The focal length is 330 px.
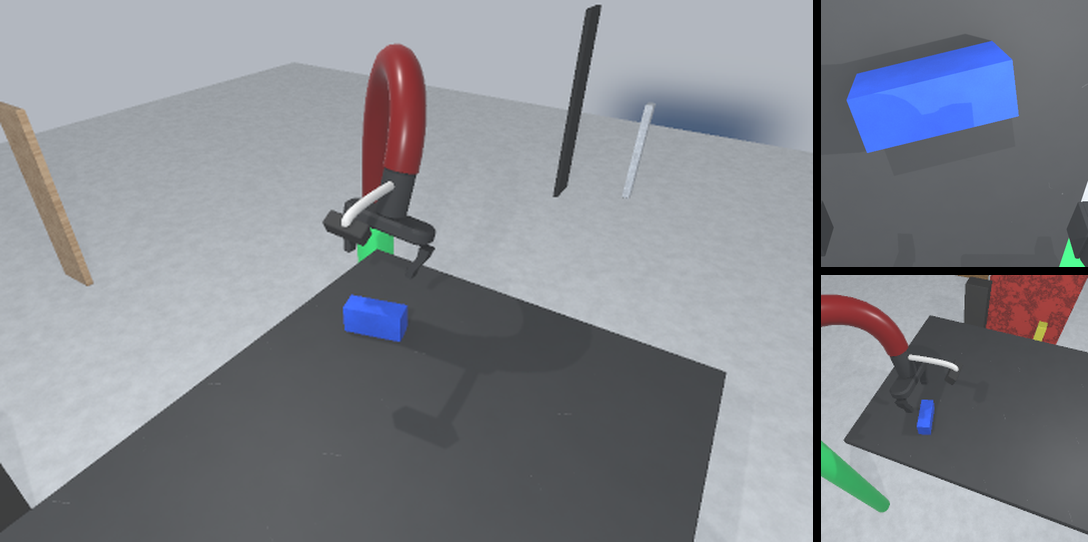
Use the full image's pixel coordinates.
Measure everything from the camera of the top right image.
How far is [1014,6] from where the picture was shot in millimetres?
237

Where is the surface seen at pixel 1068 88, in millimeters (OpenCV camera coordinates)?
(94, -37, 274)

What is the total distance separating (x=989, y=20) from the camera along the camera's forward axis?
23.9cm

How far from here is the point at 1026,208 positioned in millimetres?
331

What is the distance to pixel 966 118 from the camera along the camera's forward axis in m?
0.216

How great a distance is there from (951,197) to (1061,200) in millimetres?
111

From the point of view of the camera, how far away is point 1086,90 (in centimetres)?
27.7

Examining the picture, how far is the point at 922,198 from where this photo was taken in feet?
1.007

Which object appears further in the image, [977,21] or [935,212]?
[935,212]

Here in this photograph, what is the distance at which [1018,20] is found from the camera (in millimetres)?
242

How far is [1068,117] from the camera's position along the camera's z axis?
28.7 centimetres

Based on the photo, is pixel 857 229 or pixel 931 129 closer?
pixel 931 129

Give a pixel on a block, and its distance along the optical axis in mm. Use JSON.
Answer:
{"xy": [933, 96], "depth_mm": 205}

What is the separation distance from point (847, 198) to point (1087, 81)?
23.0 cm

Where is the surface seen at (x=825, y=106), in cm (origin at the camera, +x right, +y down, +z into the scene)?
(-9.9, -2.1, 25.2)

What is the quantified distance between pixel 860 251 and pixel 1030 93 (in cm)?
22.4

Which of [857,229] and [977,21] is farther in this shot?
[857,229]

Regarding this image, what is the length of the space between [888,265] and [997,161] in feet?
0.528
